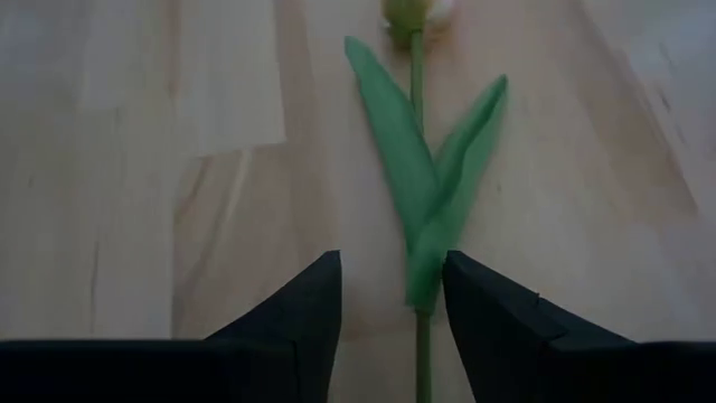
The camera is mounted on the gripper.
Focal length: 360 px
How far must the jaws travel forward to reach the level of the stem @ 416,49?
That'd be 6.2 centimetres.
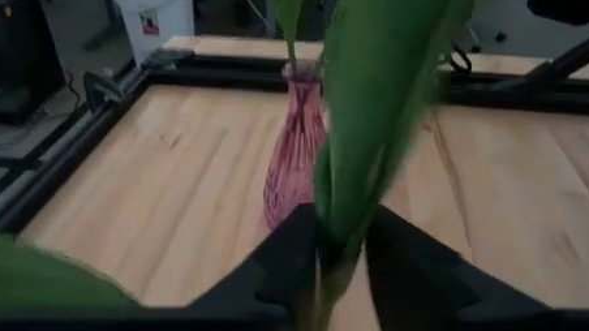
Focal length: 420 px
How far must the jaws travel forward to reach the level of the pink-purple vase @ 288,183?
That'd be 22.3 centimetres.
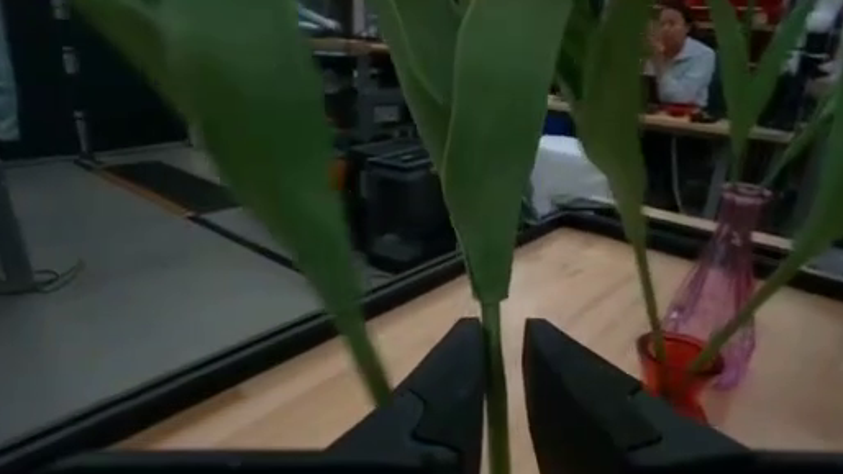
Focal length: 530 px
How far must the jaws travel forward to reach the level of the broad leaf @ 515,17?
That'd be 1.5 centimetres.
